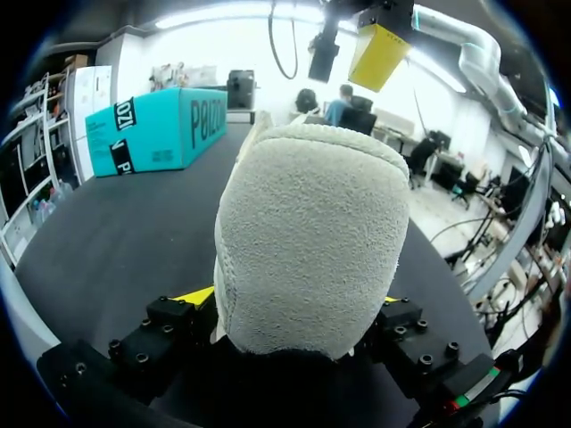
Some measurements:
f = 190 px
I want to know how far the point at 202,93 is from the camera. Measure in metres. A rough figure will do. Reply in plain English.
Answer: Relative to the camera, the point at 202,93 sits at a depth of 0.32 metres.
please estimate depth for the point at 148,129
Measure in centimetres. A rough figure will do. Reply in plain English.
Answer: From the viewpoint of this photo, the point at 148,129 is 25 centimetres away.
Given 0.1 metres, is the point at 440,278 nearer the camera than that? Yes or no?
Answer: no
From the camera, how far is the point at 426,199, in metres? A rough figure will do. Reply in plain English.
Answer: Looking through the camera, the point at 426,199 is about 2.43 metres away.
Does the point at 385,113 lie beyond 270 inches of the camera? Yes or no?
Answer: no
